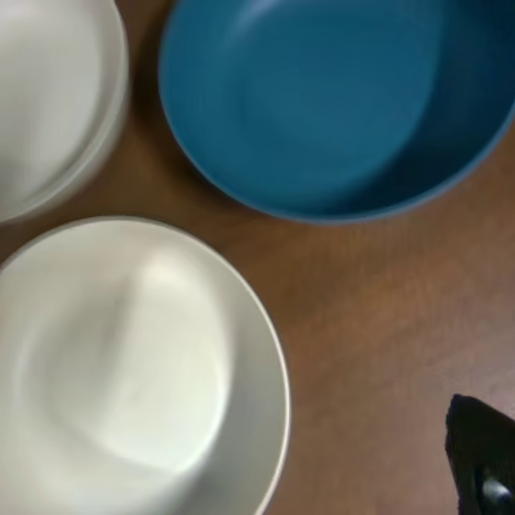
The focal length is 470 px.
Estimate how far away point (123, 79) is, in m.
0.293
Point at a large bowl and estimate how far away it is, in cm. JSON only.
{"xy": [341, 100], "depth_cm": 30.5}
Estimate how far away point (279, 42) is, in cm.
32.2
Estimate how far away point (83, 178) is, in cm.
30.1
